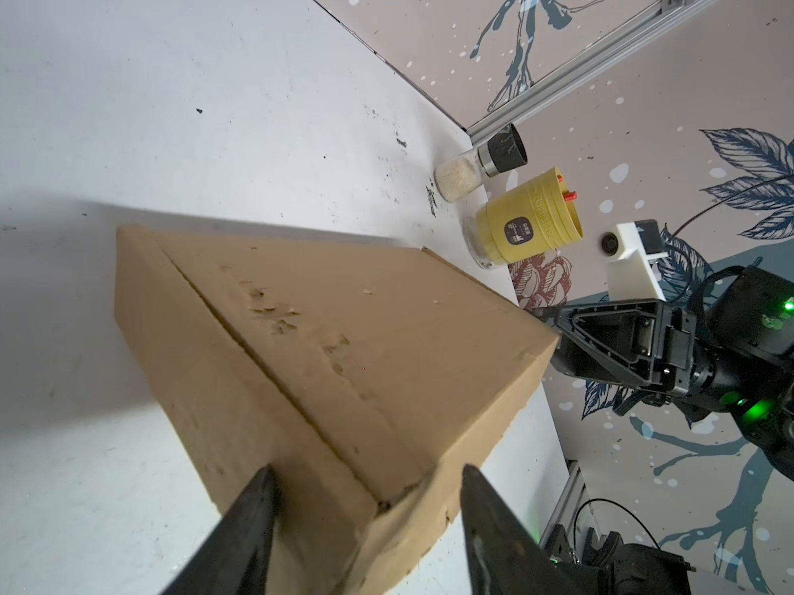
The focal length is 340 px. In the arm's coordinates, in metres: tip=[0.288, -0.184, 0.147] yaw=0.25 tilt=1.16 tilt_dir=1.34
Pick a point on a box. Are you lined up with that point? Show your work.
Box: pixel (337, 362)
Where the gripper would land, going straight down: (364, 483)
Error right in the picture: about 0.001 m
Error up in the picture: about 0.036 m
Picture right, in the arm's axes = (cos(yaw), sin(yaw)) = (cos(0.25), sin(0.25)) = (0.969, 0.247)
Picture up, in the arm's axes = (-sin(yaw), cos(yaw)) = (-0.247, 0.969)
Move = error right * picture right + error up * picture up = 0.001 * (0.969, 0.247) + 0.036 * (-0.247, 0.969) = (-0.008, 0.035) m
Goal = tip + move = (0.288, -0.184) + (-0.008, 0.035) = (0.280, -0.149) m
Distance to move = sqrt((-0.008)^2 + 0.035^2) = 0.036 m
Lined up (within 0.02 m)? 0.036 >= 0.02, so no
